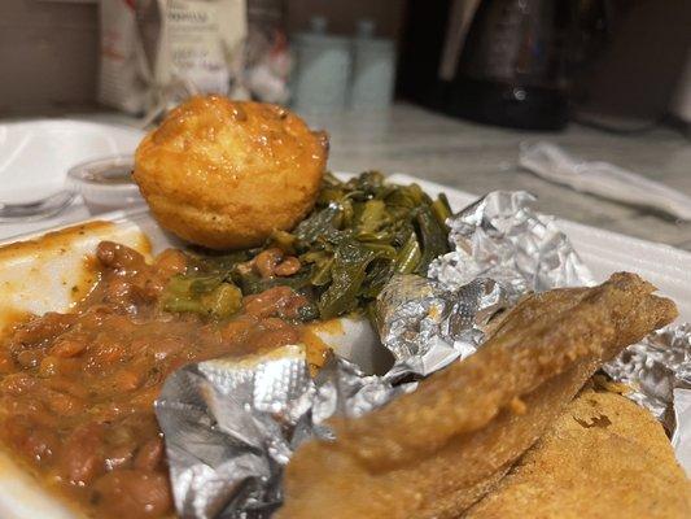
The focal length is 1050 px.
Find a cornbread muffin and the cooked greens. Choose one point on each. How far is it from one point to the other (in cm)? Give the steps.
Cornbread muffin: pixel (230, 171), depth: about 33.4 cm
Cooked greens: pixel (332, 249), depth: about 33.8 cm
Gap across the image: about 4.1 cm
Depth gap = 33.8 - 33.4 = 0.4 cm
Total distance = sqrt(gap across the image^2 + depth gap^2) = sqrt(4.1^2 + 0.4^2) = 4.1 cm
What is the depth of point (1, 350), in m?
0.300
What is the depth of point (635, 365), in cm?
32.2
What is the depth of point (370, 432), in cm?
23.5
